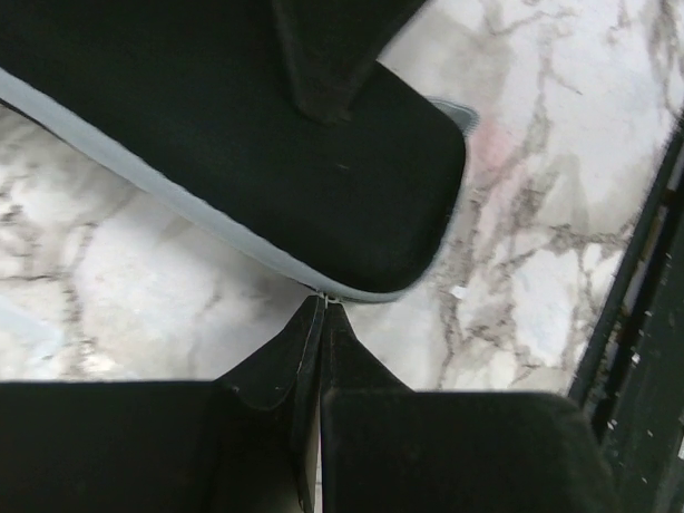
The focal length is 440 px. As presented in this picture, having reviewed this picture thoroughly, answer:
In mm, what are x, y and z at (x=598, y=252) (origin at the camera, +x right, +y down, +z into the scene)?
(131, -2, 221)

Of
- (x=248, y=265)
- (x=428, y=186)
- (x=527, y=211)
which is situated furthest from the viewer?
(x=527, y=211)

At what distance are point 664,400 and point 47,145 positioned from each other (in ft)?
0.986

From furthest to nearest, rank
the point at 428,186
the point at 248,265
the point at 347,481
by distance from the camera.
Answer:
the point at 248,265 → the point at 428,186 → the point at 347,481

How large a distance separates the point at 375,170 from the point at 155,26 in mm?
75

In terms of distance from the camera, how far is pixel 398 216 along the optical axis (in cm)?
13.3

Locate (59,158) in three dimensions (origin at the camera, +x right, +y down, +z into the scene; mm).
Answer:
(-99, -34, 151)

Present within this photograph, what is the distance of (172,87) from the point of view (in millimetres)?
121

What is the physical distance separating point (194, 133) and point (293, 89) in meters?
0.030

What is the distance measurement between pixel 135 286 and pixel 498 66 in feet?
0.644

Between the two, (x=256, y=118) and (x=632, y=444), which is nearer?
(x=256, y=118)

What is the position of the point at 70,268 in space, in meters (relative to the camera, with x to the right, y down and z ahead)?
(-0.093, 0.004, 0.147)

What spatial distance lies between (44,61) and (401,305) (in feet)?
0.470

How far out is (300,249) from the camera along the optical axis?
127 millimetres

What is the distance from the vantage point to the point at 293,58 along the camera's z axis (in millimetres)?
115

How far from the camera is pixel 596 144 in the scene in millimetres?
232

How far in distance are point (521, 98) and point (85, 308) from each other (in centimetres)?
21.6

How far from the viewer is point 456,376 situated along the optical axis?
186 mm

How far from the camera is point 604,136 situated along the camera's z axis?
0.234m

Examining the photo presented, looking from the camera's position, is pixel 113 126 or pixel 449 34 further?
pixel 449 34

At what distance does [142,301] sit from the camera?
153 mm

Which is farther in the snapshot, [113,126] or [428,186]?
[428,186]

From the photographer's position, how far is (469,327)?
0.629 ft
